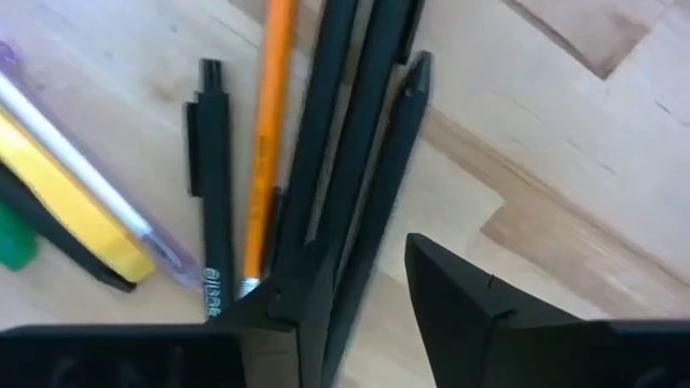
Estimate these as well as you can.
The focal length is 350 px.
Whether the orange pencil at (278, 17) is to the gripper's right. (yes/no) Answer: no
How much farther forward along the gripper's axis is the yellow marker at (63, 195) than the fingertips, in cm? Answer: 1.3
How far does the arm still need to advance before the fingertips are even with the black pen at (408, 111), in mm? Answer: 12
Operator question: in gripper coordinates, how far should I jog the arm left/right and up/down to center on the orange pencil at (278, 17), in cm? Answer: left by 3.0 and up by 6.8
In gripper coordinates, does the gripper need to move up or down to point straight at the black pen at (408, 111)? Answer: up
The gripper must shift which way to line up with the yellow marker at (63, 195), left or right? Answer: left
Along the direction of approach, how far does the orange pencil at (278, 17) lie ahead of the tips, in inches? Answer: 0.7
